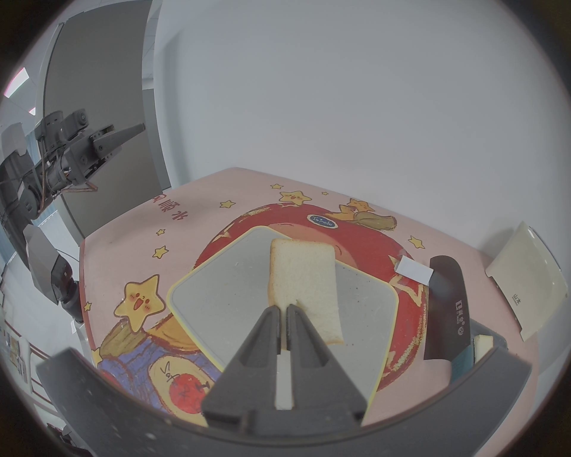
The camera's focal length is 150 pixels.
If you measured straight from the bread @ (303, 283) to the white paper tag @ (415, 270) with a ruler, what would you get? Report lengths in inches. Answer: roughly 9 in
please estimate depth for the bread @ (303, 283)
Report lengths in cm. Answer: That's 10 cm.
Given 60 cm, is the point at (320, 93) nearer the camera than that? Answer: Yes
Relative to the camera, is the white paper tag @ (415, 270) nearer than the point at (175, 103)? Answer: Yes
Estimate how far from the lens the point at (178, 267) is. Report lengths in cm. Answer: Somewhere near 20 cm.
